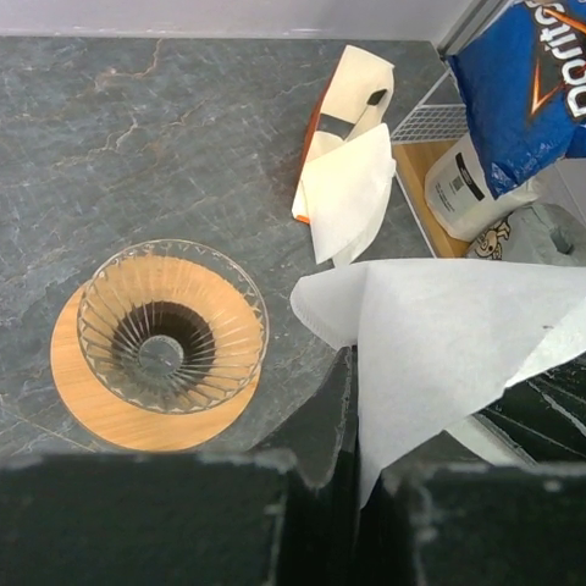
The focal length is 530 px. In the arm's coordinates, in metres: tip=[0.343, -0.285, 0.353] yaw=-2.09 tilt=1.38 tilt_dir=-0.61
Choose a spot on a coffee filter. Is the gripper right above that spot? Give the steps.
Coffee filter: at (453, 330)
Where the gripper would land: (362, 360)
Gap right in the picture ≈ -0.002 m
Gap up in the picture ≈ -0.008 m (measured parallel to the ground, though from here the point appears above the landing spot)
Picture right, in the arm's axes = (cos(yaw), sin(yaw)) = (cos(-2.09), sin(-2.09)) = (-0.496, -0.868)
Picture up, in the arm's axes = (-sin(yaw), cos(yaw)) = (0.868, -0.496)
Move = gap right * picture right + gap up * picture up = -0.002 * (-0.496, -0.868) + (-0.008) * (0.868, -0.496) = (-0.006, 0.006) m
New position = tip + move = (0.343, -0.285) + (-0.006, 0.006) = (0.337, -0.279) m
Distance to move = sqrt((-0.006)^2 + 0.006^2) = 0.008 m
Lined up (within 0.02 m)? 0.008 < 0.02, so yes
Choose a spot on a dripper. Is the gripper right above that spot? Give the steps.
Dripper: at (170, 327)
Where the gripper would land: (362, 360)
Gap right in the picture ≈ -0.034 m
Gap up in the picture ≈ 0.080 m
Picture right, in the arm's axes = (cos(yaw), sin(yaw)) = (cos(-2.09), sin(-2.09)) = (-0.496, -0.868)
Picture up, in the arm's axes = (-sin(yaw), cos(yaw)) = (0.868, -0.496)
Move = gap right * picture right + gap up * picture up = -0.034 * (-0.496, -0.868) + 0.080 * (0.868, -0.496) = (0.086, -0.010) m
New position = tip + move = (0.343, -0.285) + (0.086, -0.010) = (0.429, -0.295) m
Distance to move = sqrt(0.086^2 + (-0.010)^2) = 0.087 m
Lined up (within 0.02 m)? 0.087 >= 0.02, so no
